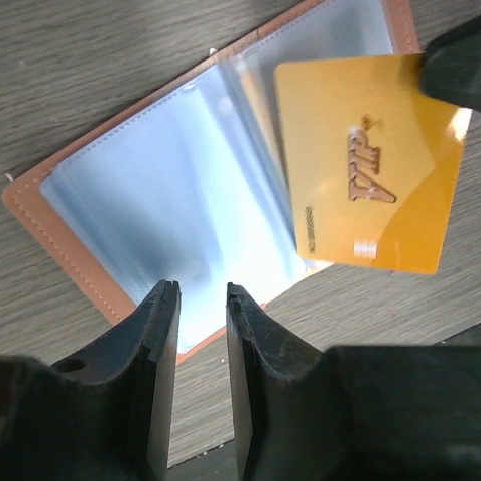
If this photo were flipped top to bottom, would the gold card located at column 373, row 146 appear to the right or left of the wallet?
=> Right.
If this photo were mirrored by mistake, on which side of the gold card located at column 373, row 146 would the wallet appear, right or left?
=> Right.
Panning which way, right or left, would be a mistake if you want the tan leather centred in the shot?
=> Right.
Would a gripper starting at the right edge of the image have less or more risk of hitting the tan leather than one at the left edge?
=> Less.
